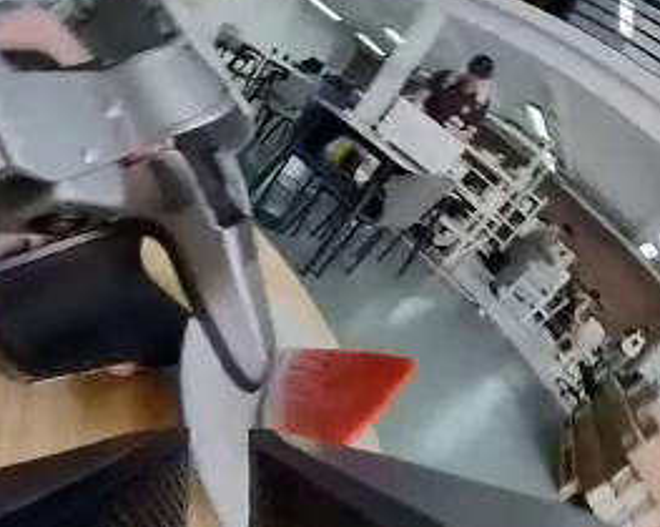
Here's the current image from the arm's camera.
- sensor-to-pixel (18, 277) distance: 0.3ft.
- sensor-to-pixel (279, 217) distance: 7.2ft.
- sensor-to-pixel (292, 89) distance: 9.2ft.
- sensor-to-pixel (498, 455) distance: 6.5ft.
